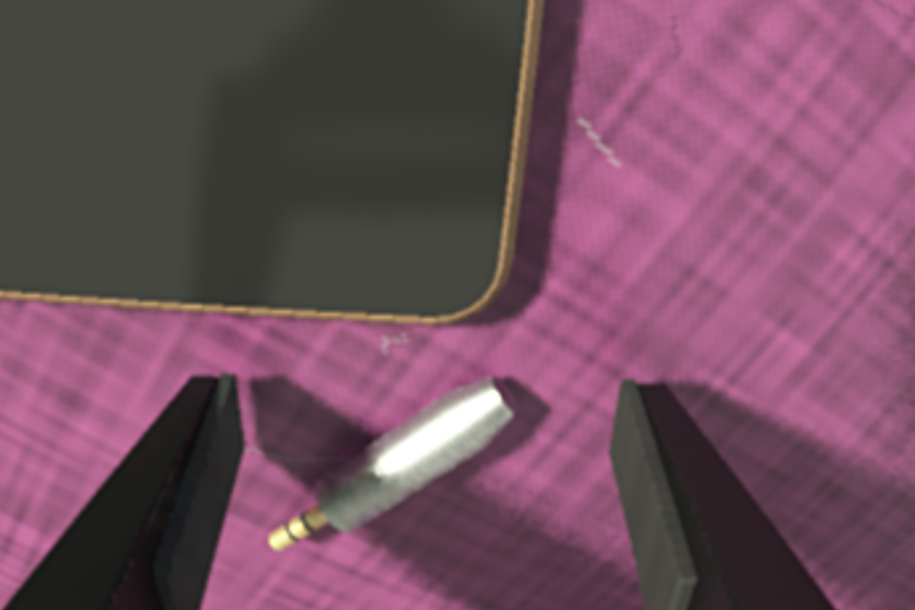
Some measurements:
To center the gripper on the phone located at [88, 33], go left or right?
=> left
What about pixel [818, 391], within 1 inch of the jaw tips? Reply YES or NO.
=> NO
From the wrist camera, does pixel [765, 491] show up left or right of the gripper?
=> right
